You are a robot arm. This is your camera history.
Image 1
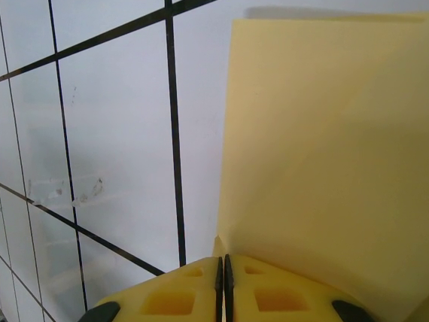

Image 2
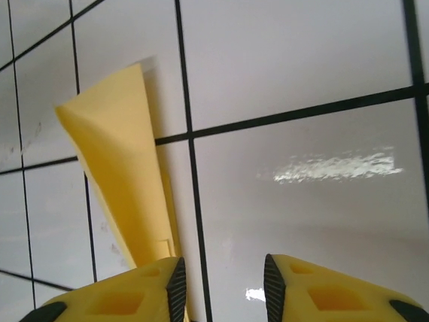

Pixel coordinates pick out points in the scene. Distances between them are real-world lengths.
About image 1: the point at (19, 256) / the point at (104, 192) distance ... 22.3cm
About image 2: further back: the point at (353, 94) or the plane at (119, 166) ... the plane at (119, 166)
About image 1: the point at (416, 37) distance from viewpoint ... 5.4cm
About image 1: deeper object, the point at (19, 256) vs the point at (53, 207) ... the point at (19, 256)
